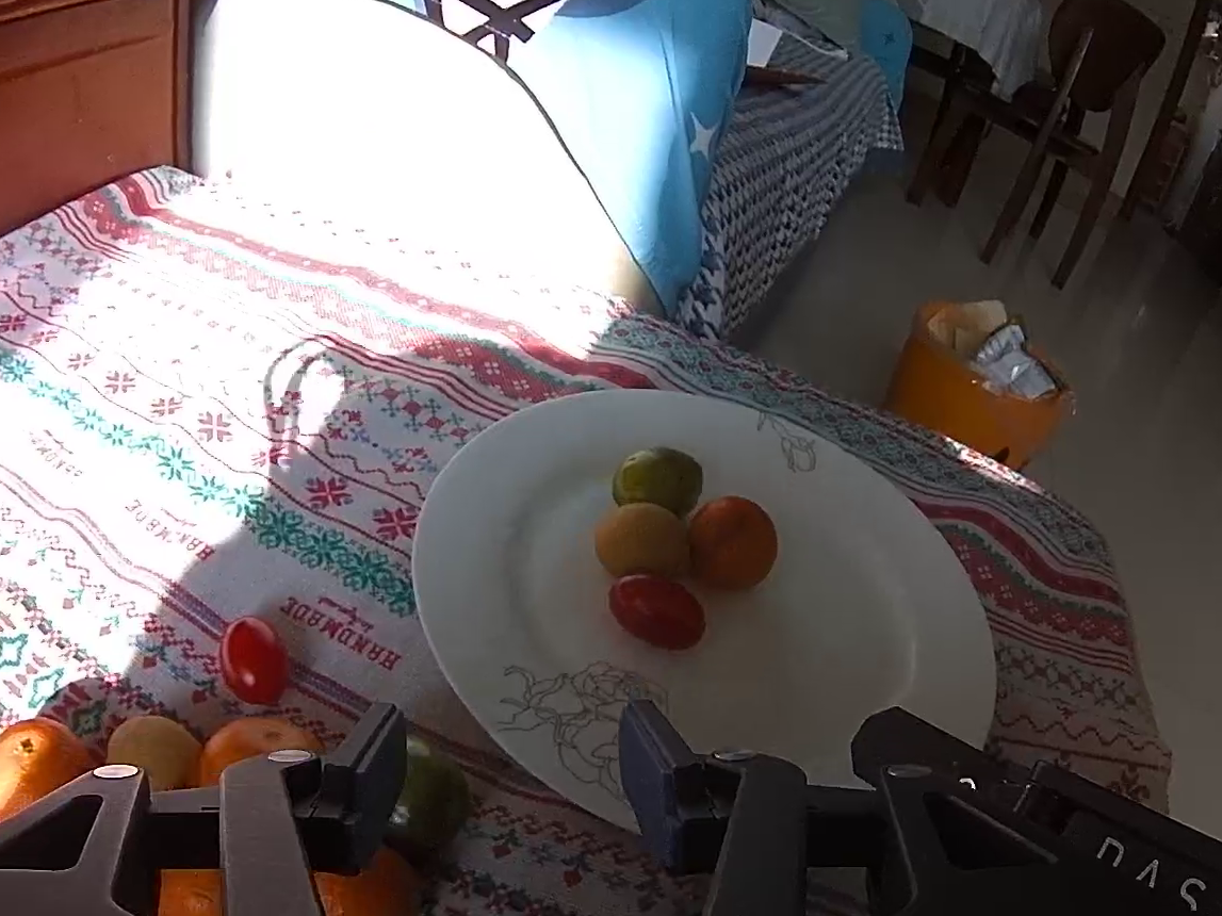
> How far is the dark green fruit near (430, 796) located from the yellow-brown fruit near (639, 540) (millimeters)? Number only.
111
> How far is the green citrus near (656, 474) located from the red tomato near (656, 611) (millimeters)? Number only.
54
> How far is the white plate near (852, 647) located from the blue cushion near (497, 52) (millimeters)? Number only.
310
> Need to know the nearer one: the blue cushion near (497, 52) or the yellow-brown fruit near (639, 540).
yellow-brown fruit
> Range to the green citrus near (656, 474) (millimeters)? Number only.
267
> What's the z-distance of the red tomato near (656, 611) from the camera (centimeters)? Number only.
23.6
